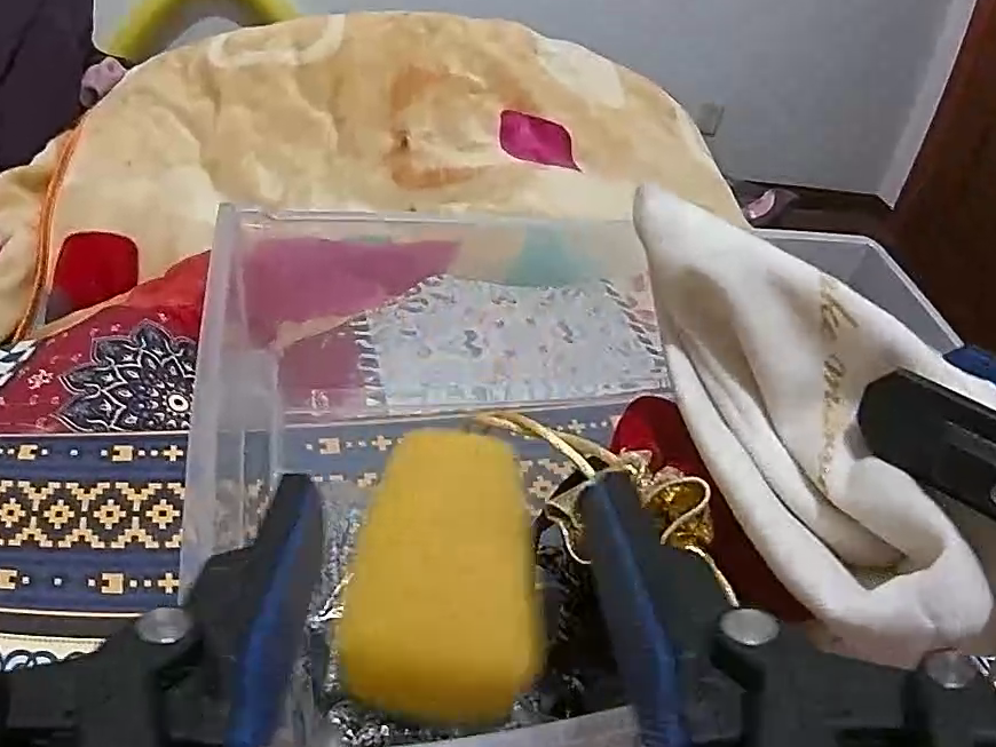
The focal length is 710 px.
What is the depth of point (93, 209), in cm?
52.9
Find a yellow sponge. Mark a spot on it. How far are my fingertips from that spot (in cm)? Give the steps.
Where the fingertips would meet: at (457, 497), depth ≈ 13.1 cm
Yellow sponge: at (442, 616), depth ≈ 11.9 cm
Ahead = object depth - fingertip depth = 11.9 - 13.1 = -1.2 cm
Right of the fingertips ≈ -0.3 cm
Down from the fingertips ≈ 2.0 cm
Total distance = sqrt(ahead^2 + right^2 + down^2) = sqrt((-1.2)^2 + (-0.3)^2 + 2.0^2) = 2.4 cm
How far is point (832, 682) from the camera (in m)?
0.07
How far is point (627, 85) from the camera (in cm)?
81.8
